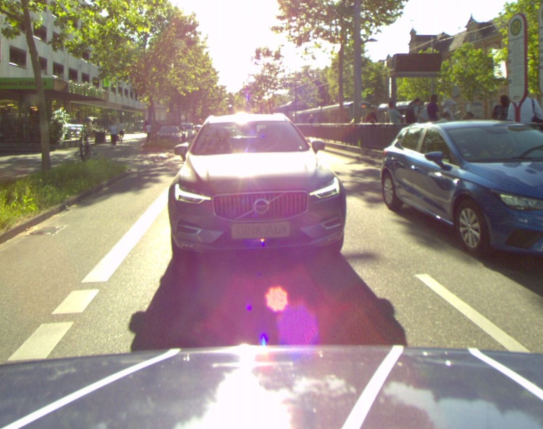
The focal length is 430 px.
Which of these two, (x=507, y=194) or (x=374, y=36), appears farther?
(x=374, y=36)

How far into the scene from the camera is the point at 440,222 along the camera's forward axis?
540 cm

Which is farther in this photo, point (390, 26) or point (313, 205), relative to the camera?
point (390, 26)

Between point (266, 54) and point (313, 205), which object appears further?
point (266, 54)

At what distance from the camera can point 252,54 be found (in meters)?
55.0

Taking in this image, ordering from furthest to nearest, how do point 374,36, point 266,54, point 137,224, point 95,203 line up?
point 266,54, point 374,36, point 95,203, point 137,224

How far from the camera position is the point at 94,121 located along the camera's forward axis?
37896 millimetres

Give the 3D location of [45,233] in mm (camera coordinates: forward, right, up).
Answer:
(7015, -3651, -289)

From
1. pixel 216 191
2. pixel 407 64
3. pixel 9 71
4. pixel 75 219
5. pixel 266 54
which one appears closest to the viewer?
pixel 216 191

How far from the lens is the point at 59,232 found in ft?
23.2

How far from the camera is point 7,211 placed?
24.7 ft

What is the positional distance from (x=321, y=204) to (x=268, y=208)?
0.66 m

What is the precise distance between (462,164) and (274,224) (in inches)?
147

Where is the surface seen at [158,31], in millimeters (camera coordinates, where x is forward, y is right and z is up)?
(26034, -7349, 11735)

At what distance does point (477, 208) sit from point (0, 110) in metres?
26.6

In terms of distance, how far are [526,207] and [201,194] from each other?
327 centimetres

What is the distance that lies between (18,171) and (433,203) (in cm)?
1373

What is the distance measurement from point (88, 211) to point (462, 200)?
6.82 m

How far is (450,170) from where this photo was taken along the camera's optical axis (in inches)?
220

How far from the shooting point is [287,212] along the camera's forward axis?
4198mm

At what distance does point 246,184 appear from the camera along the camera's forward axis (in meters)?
4.49

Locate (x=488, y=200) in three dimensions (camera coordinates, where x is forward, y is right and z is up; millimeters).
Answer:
(4754, 2288, 173)

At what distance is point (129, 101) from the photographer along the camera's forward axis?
6626 cm
